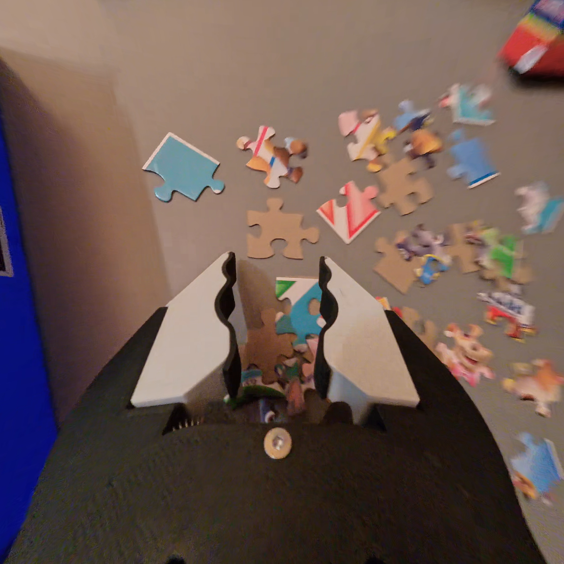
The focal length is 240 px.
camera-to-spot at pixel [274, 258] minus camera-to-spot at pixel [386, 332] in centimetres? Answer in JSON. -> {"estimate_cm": 8.3}
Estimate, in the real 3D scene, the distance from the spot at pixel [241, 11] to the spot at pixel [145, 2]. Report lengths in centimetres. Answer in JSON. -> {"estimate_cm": 6.8}
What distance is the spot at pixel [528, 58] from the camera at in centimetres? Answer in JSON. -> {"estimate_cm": 20.3}
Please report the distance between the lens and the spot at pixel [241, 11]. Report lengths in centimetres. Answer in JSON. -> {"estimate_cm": 18.1}
